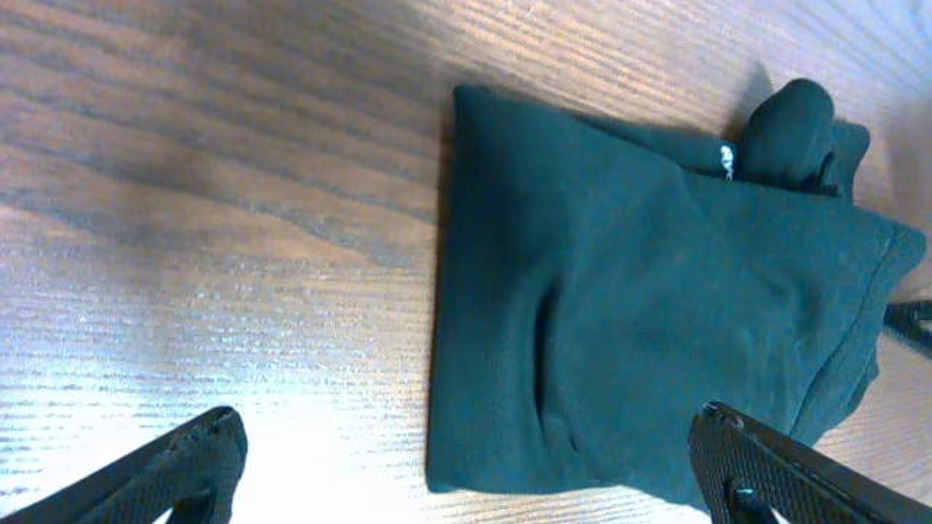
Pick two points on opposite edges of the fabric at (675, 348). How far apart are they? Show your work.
Real span ≈ 18.6 cm
Endpoints: (666, 498), (688, 134)
Span in pixels = √((688 − 666)² + (498 − 134)²) = 365 px
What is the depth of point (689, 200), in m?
0.226
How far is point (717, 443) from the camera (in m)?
0.087
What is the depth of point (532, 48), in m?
0.222
